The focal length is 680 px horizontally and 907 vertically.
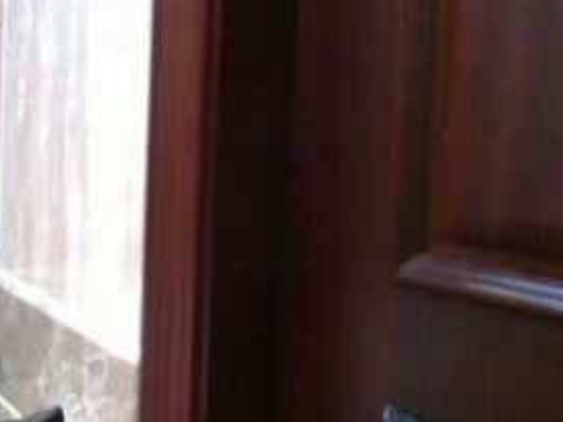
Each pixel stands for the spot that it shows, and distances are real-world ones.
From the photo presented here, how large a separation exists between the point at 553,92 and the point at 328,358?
24.3 cm

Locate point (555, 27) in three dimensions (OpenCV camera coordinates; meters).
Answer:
(0.181, -0.092, 0.477)

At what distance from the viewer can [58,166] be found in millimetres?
754

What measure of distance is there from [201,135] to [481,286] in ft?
0.79

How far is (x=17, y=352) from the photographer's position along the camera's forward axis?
801 millimetres

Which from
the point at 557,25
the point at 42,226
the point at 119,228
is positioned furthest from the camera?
the point at 42,226

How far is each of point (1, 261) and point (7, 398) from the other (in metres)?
0.13

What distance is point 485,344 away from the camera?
506 millimetres

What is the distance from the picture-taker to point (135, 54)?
2.148 feet

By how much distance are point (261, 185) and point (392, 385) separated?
0.571 feet

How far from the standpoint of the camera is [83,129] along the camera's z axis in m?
0.72

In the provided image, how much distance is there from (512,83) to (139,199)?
335 millimetres

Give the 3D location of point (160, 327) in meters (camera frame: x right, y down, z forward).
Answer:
(-0.110, 0.079, 0.608)

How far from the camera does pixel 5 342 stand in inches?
32.62

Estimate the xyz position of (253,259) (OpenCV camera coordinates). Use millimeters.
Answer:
(-26, 32, 620)

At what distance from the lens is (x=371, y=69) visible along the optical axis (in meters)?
0.58

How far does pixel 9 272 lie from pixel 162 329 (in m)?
0.33

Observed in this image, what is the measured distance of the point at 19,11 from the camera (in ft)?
2.75

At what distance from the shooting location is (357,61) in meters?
0.59

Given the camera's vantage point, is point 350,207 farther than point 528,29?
Yes

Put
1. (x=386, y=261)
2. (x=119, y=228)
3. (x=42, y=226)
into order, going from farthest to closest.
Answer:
(x=42, y=226), (x=119, y=228), (x=386, y=261)

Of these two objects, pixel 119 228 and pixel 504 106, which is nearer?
pixel 504 106

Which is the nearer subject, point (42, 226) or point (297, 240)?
point (297, 240)
